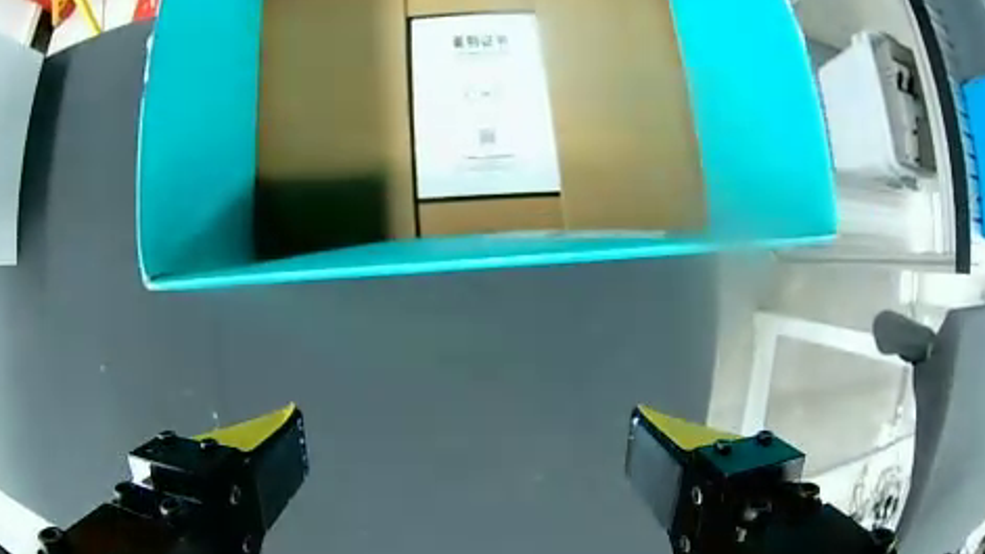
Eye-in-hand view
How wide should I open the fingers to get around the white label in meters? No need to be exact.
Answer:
0.11 m
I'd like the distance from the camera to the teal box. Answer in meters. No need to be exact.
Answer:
0.20 m
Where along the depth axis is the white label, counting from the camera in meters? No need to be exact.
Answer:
0.35 m
